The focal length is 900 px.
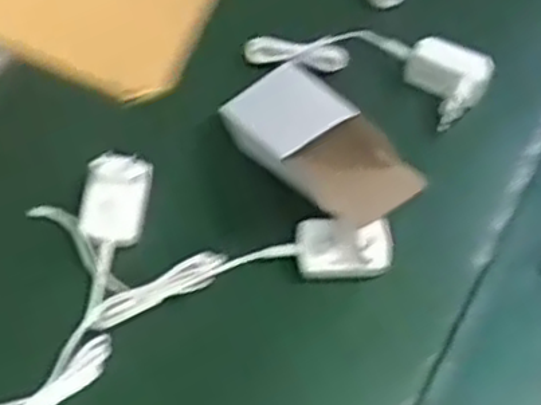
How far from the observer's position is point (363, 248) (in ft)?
1.986

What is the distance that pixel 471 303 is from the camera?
0.633 m

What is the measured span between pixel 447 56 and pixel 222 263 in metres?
0.237

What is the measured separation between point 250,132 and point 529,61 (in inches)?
12.42

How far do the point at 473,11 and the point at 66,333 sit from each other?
469mm

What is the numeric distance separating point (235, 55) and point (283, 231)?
156 mm

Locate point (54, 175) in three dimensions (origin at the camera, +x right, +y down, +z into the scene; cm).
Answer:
(-14.7, -1.9, 62.0)

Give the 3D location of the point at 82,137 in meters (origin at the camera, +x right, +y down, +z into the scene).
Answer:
(-0.131, -0.046, 0.632)

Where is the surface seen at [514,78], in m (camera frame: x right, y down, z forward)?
(0.225, -0.115, 0.822)

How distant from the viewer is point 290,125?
62.7 centimetres

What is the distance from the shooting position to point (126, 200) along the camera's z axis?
0.641 m

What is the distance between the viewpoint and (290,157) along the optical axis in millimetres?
619

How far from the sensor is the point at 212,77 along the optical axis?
700mm

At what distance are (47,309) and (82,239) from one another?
0.172 ft

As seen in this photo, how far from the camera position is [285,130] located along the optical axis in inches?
24.71

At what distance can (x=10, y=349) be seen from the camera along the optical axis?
0.603m

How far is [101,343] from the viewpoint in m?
0.599

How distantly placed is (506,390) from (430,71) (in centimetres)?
24.7
